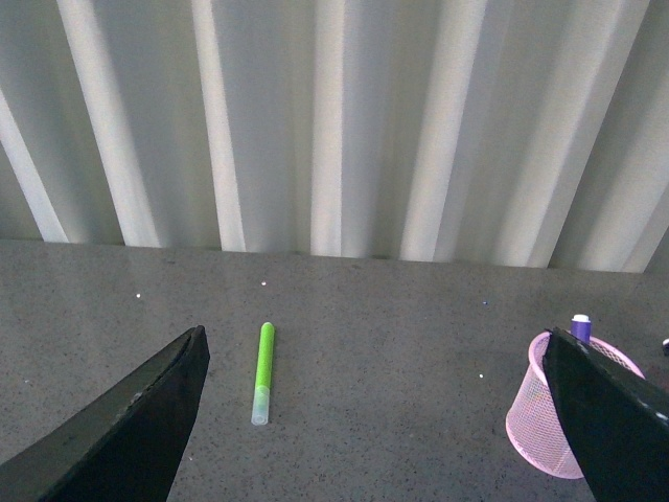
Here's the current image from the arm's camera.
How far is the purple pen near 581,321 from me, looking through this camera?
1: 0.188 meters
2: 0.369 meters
2
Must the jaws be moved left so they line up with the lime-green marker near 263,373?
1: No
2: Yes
2
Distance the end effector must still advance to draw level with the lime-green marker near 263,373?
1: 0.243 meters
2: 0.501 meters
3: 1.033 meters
1
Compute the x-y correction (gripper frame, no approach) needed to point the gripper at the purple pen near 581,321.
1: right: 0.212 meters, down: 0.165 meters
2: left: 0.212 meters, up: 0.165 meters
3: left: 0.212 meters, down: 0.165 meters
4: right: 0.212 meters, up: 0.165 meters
1
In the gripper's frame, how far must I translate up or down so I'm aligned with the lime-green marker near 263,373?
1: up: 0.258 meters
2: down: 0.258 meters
2
